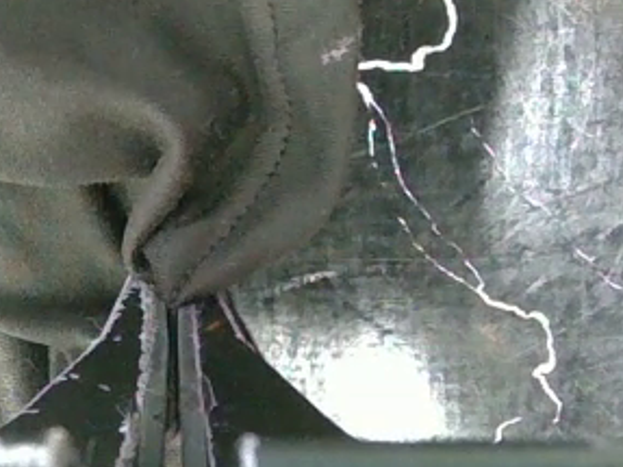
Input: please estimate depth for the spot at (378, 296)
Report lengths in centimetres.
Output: About 15.3 cm
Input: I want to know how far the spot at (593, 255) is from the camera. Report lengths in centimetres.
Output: About 14.8 cm
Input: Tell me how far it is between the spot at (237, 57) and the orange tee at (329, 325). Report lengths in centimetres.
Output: I don't see any orange tee in this image.
